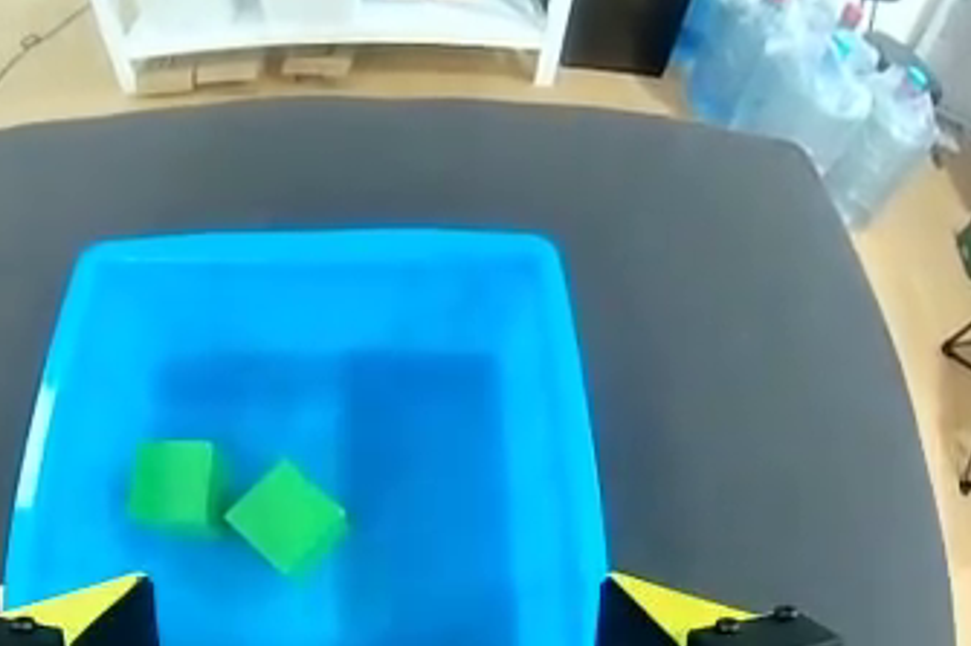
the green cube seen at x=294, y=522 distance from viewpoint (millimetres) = 195
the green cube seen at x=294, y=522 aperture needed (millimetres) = 32
